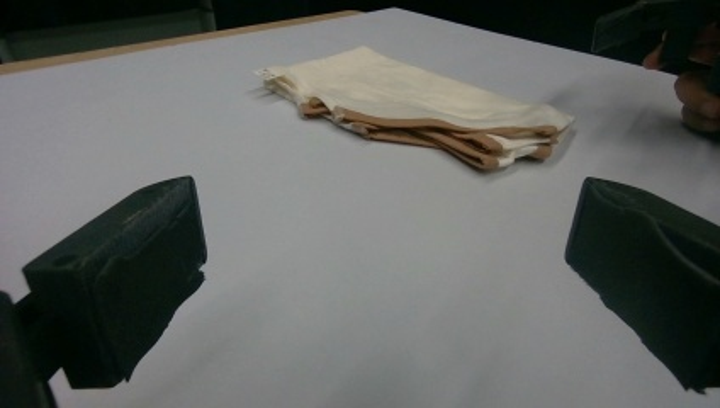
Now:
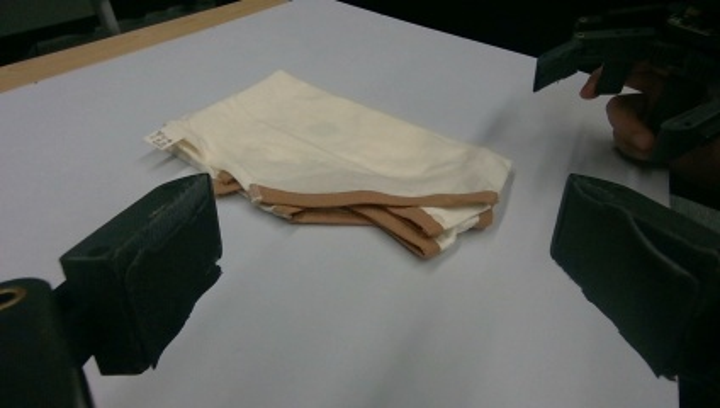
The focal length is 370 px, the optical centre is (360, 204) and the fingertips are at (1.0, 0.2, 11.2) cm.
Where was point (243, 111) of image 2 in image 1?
[331, 68]
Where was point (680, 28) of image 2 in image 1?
out of view
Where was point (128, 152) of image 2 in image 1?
[237, 87]
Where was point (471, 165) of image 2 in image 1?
[533, 113]
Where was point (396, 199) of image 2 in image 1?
[460, 128]
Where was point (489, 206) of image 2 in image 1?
[548, 140]
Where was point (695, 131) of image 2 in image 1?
out of view
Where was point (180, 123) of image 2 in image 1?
[281, 67]
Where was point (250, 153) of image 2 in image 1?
[335, 92]
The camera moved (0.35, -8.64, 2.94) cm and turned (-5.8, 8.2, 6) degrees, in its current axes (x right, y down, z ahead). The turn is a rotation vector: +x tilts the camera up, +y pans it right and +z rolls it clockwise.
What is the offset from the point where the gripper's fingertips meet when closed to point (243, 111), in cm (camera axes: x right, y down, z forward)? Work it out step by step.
In image 1: (331, 68)
Lens distortion: small
Corrected for the turn = (331, 68) rotated by (5.8, -8.2, -6) degrees = (257, 27)
Parallax in y = 27 − 111 = -84 px
Pixels from centre = 27 − 204 = -177 px
Depth = (focal length × move down − pixels from centre × move ahead) ÷ parallax = (370 × (-8.64) − (-177) × 2.94) ÷ (-84) = (-3196.8 − (-520.38)) ÷ (-84) = -2676.42 ÷ (-84) = 31.9 cm
Right of the camera = (x − centre x) × depth ÷ focal length = (243 − 360) × 31.9 ÷ 370 = -10.1 cm
Down from the camera = (y − centre y) × depth ÷ focal length = (111 − 204) × 31.9 ÷ 370 = -8.0 cm
Offset = (right, down, depth) − fingertips = (-10.1, -8.0, 31.9) − (1.0, 0.2, 11.2) = (-11.1, -8.2, 20.7) cm
Between the fingers? no
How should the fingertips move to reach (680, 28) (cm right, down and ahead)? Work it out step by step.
In image 1: out of view, so can't triangulate
Depth ≈ 24.2 cm
Right of the camera ≈ 21.1 cm
Down from the camera ≈ -11.6 cm
Offset = (right, down, depth) − fingertips = (21.1, -11.6, 24.2) − (1.0, 0.2, 11.2) = (20.1, -11.8, 13.0) cm
Between the fingers? no
